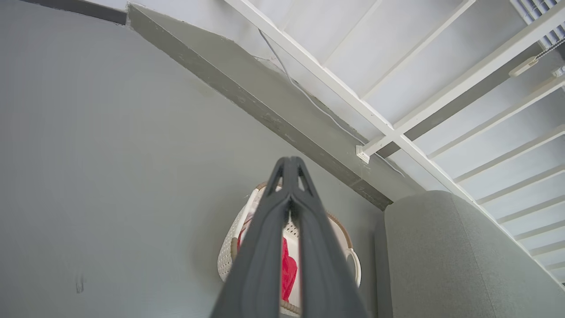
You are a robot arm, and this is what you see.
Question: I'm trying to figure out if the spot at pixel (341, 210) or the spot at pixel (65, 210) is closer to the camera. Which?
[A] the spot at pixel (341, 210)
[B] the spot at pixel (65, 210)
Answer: [B]

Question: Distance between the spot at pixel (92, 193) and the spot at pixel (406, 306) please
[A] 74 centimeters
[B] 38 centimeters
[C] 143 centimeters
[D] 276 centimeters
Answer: [A]

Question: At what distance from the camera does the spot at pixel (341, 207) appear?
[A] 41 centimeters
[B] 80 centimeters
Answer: [B]

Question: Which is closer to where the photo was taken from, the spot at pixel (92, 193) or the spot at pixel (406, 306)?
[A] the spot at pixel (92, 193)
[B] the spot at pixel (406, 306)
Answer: [A]

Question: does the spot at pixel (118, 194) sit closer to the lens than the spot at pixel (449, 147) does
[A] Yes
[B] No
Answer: [A]

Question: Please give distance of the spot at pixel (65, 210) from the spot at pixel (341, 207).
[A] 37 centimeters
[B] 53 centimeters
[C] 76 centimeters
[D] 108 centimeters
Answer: [C]

